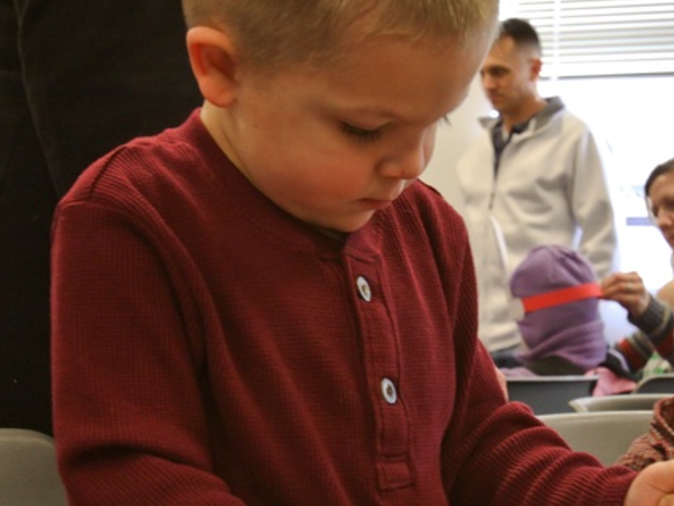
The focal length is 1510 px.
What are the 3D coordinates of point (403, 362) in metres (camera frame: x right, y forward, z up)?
(0.05, 1.07, -0.08)

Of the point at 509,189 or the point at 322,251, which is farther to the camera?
the point at 509,189

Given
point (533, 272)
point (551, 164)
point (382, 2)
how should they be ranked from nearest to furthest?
1. point (382, 2)
2. point (533, 272)
3. point (551, 164)

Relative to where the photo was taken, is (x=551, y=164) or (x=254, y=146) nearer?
(x=254, y=146)

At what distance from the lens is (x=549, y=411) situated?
3.27m

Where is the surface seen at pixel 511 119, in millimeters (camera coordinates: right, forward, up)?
(667, 5756, 510)

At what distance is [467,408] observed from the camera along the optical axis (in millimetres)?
1175

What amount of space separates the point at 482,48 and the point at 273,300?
0.22 meters

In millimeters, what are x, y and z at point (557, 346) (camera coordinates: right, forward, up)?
(655, 4447, -278)

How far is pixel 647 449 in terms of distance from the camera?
1.67 metres

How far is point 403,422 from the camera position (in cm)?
104

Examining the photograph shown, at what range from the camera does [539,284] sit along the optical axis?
474 centimetres

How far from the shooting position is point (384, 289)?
107 centimetres

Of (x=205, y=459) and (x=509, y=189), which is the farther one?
(x=509, y=189)

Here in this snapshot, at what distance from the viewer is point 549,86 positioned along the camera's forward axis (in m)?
6.72

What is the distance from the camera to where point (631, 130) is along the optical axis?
6.55 m

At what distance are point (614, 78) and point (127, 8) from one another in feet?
18.1

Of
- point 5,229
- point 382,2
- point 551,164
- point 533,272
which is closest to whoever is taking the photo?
point 382,2

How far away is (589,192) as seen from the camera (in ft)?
18.4

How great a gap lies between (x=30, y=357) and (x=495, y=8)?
0.62 meters

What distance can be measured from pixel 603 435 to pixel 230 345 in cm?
105

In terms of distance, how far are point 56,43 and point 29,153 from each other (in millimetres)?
119

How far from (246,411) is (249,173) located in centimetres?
17
